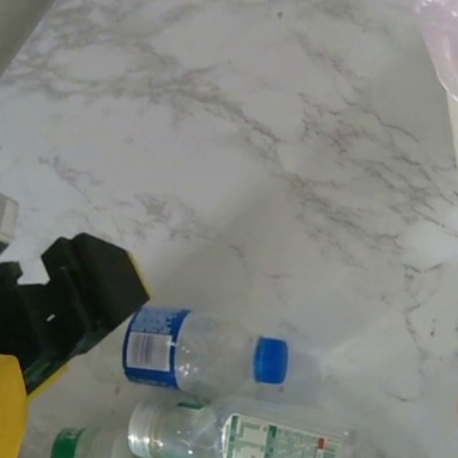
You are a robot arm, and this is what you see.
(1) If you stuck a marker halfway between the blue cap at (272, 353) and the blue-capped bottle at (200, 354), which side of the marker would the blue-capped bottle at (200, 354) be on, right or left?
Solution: left
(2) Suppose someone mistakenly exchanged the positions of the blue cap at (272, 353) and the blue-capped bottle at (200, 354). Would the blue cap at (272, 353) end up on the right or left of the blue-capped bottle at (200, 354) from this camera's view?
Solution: left
